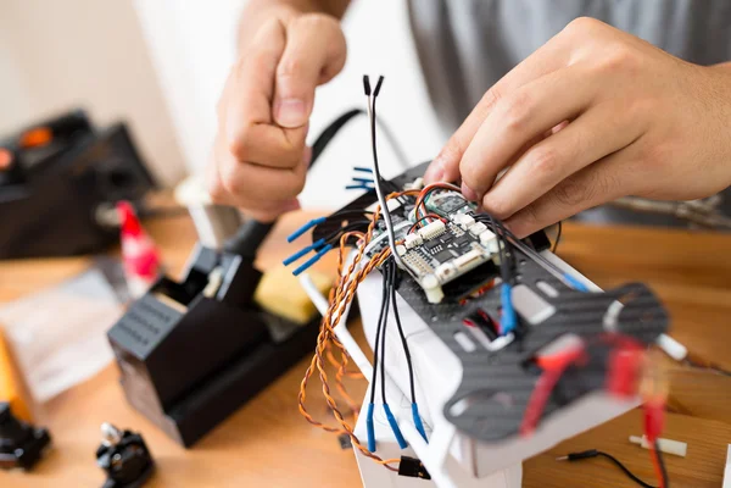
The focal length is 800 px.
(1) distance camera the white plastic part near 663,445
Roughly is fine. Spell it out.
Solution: Fifteen inches
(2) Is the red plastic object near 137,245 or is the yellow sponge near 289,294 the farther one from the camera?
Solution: The red plastic object
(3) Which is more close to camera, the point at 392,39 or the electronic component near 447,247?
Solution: The electronic component near 447,247
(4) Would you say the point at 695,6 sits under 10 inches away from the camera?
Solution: No
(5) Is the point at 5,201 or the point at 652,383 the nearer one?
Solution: The point at 652,383
